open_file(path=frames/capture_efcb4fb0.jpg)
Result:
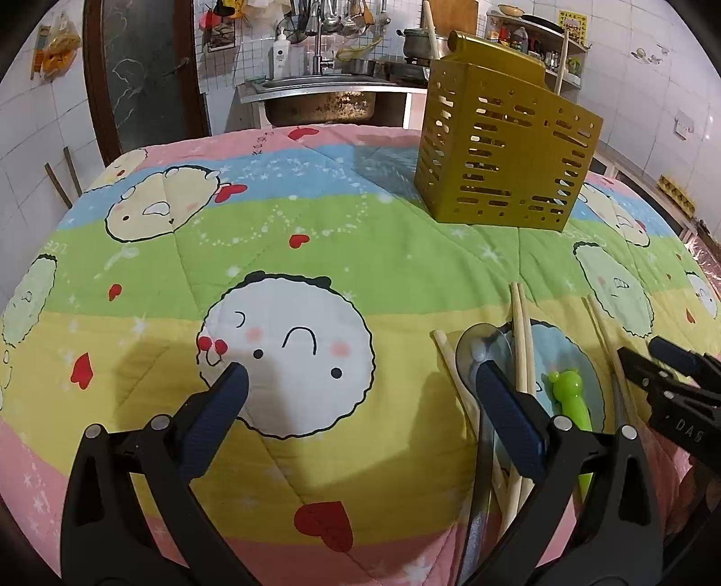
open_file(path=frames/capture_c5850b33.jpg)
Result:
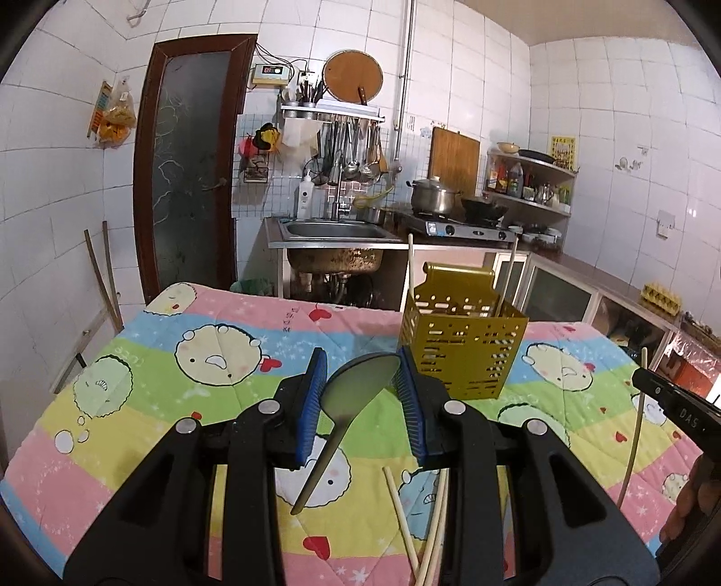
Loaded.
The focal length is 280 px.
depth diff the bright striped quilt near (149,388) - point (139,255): -1007 mm
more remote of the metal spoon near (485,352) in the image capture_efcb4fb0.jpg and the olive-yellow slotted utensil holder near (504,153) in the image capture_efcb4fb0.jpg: the olive-yellow slotted utensil holder
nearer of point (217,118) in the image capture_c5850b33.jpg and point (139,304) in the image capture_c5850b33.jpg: point (217,118) in the image capture_c5850b33.jpg
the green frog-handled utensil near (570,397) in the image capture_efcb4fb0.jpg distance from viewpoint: 109 mm
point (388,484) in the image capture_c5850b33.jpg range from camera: 221 mm
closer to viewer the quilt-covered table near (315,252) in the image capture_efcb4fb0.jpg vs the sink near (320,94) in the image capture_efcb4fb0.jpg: the quilt-covered table
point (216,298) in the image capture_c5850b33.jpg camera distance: 510 mm
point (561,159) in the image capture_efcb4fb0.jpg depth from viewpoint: 172 mm
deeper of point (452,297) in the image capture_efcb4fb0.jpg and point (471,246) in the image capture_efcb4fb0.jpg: point (471,246) in the image capture_efcb4fb0.jpg
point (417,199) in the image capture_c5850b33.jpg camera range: 1420 mm
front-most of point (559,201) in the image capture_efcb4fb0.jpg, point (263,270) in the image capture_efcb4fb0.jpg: point (263,270) in the image capture_efcb4fb0.jpg
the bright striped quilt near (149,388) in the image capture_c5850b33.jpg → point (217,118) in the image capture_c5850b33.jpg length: 1470 mm
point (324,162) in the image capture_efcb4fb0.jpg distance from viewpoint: 263 mm
